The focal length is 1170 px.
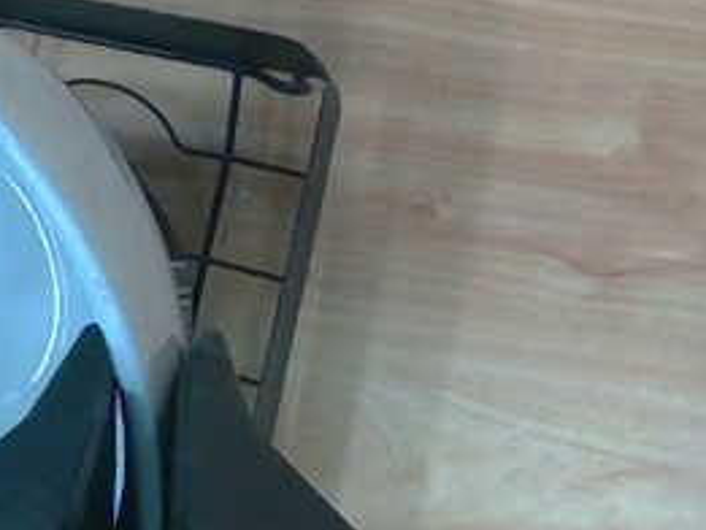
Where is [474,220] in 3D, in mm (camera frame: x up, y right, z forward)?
(16, 40, 409)

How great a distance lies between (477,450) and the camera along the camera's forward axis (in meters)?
0.408

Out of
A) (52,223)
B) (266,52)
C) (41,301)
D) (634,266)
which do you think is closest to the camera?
(52,223)

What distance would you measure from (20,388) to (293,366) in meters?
0.243

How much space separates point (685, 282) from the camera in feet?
1.322

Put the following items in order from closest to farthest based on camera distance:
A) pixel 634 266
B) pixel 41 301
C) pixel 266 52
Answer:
pixel 41 301 < pixel 266 52 < pixel 634 266

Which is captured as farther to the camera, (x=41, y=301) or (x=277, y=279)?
(x=277, y=279)

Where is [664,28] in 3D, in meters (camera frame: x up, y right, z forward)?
(0.081, 0.104, 0.405)

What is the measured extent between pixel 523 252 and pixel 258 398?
103mm

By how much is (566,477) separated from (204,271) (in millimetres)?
141

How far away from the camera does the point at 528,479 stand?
406mm

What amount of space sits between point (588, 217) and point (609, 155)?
2.2 cm

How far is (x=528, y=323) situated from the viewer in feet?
1.335

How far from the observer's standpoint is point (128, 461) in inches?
3.83

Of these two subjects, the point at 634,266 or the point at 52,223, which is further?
the point at 634,266

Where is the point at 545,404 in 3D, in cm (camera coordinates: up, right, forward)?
(-4.6, 6.3, 40.6)

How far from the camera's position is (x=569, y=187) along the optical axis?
1.335 feet

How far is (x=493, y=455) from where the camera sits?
1.336 feet

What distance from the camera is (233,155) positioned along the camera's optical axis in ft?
1.327

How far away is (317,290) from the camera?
0.413 m

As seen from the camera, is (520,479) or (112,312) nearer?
(112,312)

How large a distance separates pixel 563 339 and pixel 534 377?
0.016 metres

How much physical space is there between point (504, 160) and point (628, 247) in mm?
50
